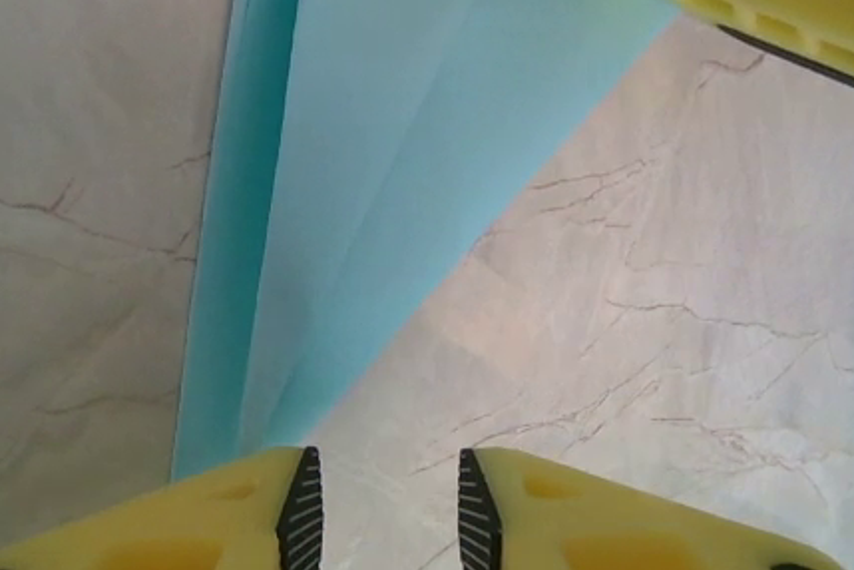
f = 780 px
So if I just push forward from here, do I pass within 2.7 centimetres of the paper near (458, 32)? No.
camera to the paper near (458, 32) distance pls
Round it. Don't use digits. Eleven centimetres.
